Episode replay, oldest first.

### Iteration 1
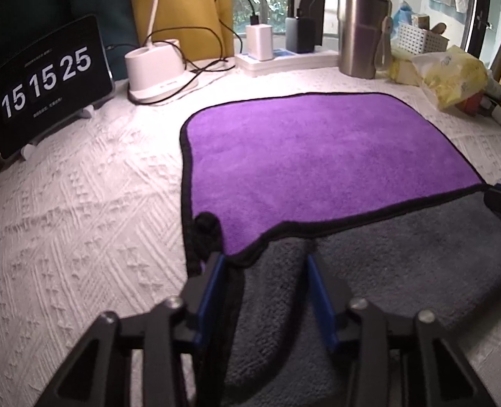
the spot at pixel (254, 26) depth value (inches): 10.6

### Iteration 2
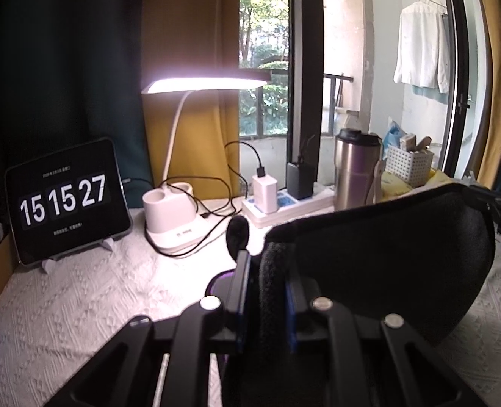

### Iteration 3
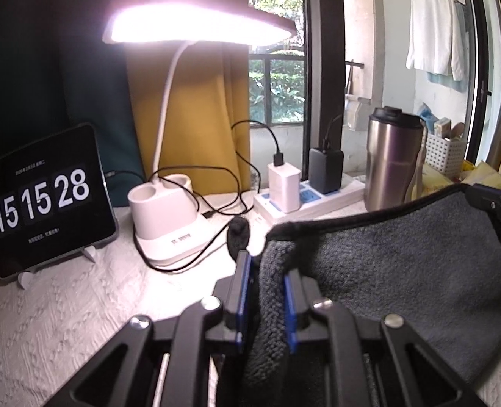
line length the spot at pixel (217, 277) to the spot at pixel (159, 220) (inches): 4.2
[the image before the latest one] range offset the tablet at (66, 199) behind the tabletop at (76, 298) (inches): 2.8

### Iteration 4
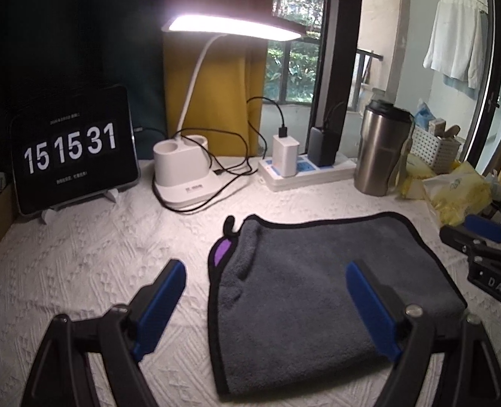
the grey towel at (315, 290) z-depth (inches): 8.5

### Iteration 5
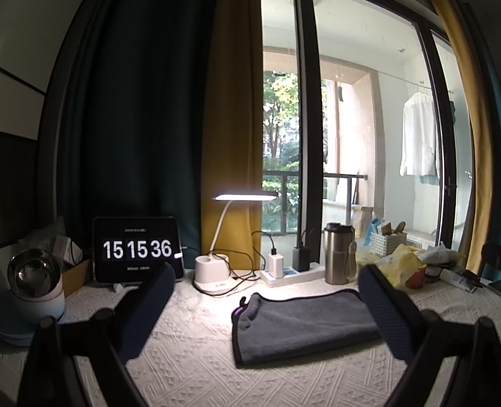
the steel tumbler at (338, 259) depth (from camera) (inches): 22.2
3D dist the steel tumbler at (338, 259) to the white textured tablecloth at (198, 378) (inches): 17.6
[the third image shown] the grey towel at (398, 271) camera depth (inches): 5.0
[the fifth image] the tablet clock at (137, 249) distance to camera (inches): 21.7
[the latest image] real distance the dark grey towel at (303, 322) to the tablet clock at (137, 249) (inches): 17.3
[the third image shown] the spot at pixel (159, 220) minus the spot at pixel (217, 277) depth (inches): 1.5
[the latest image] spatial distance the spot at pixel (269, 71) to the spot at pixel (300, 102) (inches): 6.8
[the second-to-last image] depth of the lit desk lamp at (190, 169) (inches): 14.2
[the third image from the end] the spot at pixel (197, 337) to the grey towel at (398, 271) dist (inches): 5.2
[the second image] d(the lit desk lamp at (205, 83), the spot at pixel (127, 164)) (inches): 10.3
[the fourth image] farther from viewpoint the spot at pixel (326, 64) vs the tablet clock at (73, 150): spot at pixel (326, 64)
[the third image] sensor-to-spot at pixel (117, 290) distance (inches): 8.8
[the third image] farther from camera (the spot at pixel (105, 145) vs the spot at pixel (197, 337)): spot at pixel (105, 145)
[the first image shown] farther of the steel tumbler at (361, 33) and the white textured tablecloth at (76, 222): steel tumbler
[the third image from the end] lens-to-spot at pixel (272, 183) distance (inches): 12.3
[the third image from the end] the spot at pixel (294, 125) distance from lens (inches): 81.4
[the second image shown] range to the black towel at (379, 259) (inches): 5.4
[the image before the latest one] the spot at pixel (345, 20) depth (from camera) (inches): 14.4
